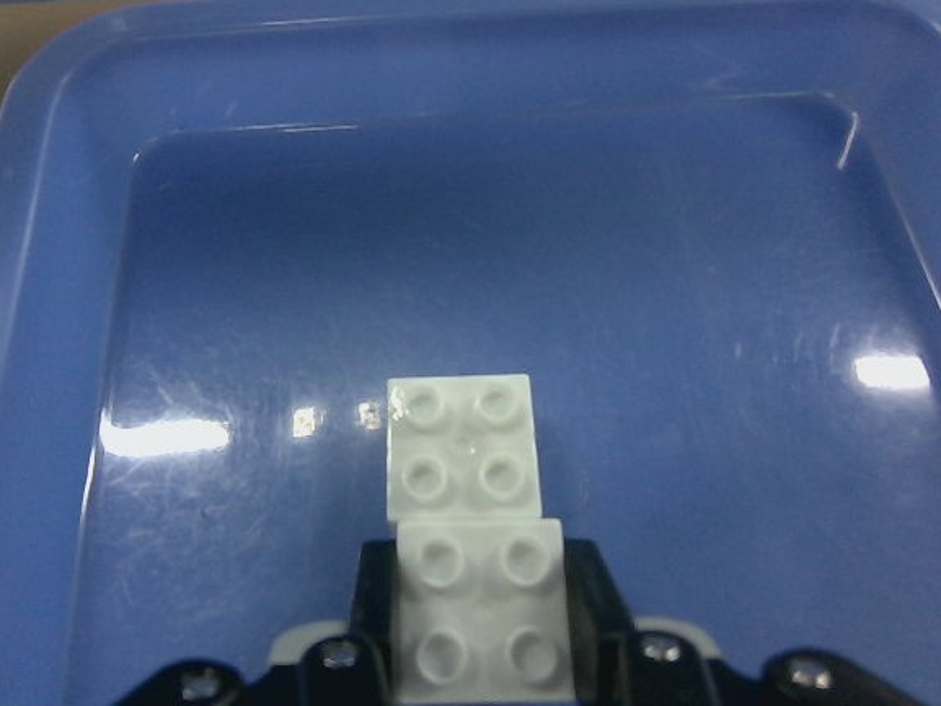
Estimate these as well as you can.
(1) Would you say the block at pixel [460, 432] is wider than 5.4 cm? Return a boolean.
Solution: false
